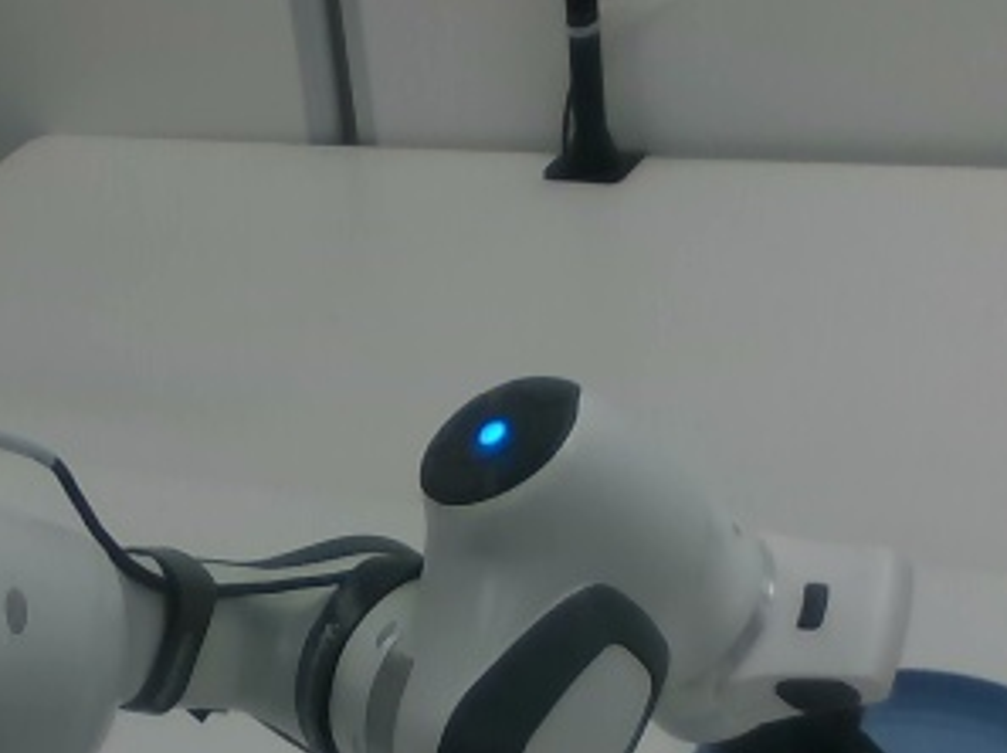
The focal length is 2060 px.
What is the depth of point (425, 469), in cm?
79.9
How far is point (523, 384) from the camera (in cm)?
79.7
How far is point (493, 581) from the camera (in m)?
0.774
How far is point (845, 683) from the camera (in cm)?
81.6
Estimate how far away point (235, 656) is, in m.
0.840
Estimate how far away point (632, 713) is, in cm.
79.0
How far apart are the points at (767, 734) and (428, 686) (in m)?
0.178
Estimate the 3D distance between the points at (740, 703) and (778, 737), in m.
0.045
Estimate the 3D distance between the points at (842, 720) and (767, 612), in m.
0.082
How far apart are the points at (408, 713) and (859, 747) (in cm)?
24.7
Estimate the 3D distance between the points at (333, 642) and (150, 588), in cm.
8.2
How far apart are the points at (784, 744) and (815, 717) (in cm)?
1.7
